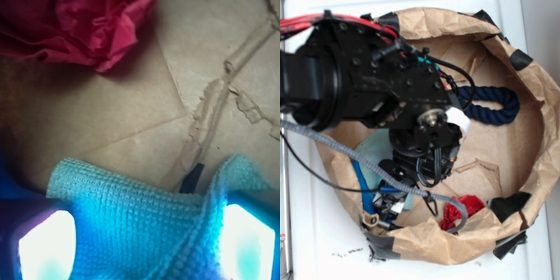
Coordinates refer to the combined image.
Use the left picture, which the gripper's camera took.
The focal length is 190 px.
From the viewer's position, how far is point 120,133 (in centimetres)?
9.6

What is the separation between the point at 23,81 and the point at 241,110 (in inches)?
4.60

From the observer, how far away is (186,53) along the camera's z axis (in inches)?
3.55

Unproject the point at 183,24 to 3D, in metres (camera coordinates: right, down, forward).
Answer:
(0.021, -0.055, 0.090)

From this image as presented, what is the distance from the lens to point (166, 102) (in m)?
0.092

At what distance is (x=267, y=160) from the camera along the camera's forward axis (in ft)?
0.267

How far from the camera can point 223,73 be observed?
8.6cm

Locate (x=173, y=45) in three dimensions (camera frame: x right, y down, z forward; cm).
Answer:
(1.6, -4.5, 9.1)

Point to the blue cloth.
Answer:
[153,227]

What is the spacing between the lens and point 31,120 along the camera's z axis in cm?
10.7

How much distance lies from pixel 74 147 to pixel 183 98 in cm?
6.1

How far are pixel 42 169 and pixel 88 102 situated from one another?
0.046 meters

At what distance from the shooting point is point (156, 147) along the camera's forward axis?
0.303ft

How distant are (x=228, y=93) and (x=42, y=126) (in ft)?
0.320

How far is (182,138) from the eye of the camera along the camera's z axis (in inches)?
3.52
